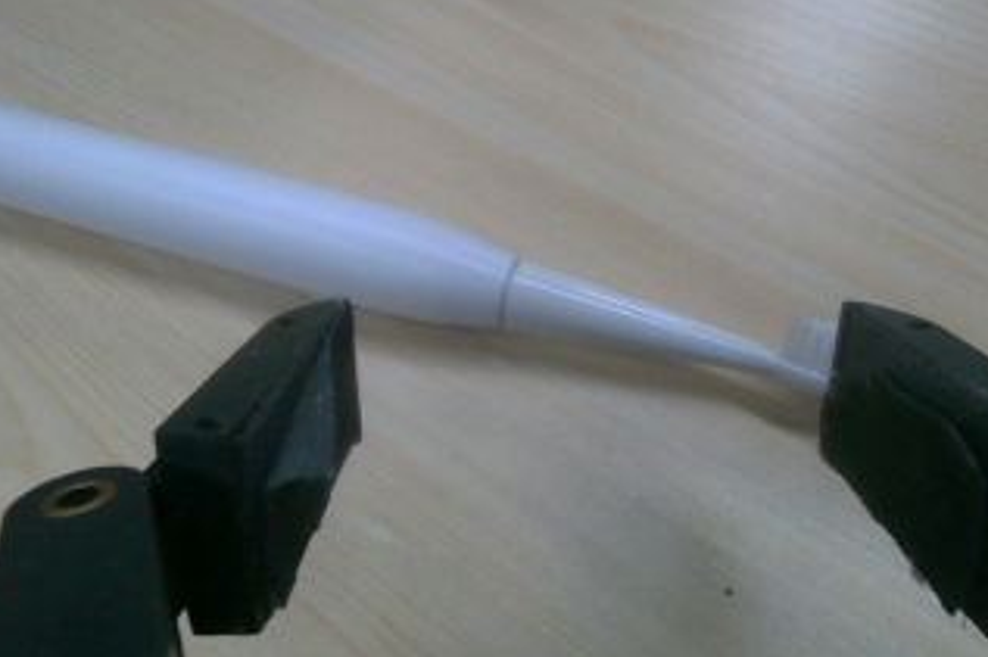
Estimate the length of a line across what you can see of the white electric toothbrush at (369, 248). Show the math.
Physical span ≈ 2.4 cm
Opposite edges: (355, 302), (382, 203)
Span in pixels = √((382 - 355)² + (302 - 203)²) = 103 px
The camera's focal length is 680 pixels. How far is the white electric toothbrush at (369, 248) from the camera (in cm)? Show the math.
Depth = focal length · physical span / span in pixels = 680 · 2.4 / 103 = 15.8 cm
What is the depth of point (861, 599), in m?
0.131
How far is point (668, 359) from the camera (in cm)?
15.7
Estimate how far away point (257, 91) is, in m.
0.202
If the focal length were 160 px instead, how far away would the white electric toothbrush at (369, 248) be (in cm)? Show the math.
Depth = focal length · physical span / span in pixels = 160 · 2.4 / 103 = 3.7 cm
